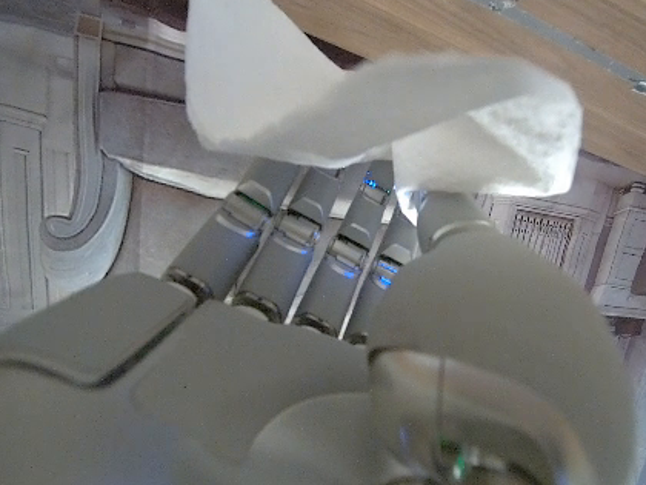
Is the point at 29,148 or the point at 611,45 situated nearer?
the point at 611,45

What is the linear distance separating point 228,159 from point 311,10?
0.747 feet

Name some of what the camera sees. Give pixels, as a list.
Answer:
- paper towel (379, 105)

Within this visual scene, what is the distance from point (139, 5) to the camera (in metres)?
0.488

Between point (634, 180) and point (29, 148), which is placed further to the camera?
point (634, 180)

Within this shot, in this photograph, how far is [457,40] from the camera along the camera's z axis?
34.0 centimetres

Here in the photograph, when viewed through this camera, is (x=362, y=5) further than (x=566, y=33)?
Yes

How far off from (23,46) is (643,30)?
65.9cm

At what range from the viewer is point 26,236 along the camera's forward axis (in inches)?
21.15

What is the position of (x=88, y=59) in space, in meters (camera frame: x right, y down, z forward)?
(-0.300, -0.220, 0.493)

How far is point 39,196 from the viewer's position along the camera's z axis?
1.720 feet

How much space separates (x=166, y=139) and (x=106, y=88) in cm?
8.7

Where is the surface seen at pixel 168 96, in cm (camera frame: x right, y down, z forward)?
(-21.3, -19.0, 51.8)

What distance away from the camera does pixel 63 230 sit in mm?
539

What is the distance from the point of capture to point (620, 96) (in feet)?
1.053

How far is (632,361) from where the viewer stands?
70.7 cm

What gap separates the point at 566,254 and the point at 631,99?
0.402 meters

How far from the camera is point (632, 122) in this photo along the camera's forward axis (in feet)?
1.236
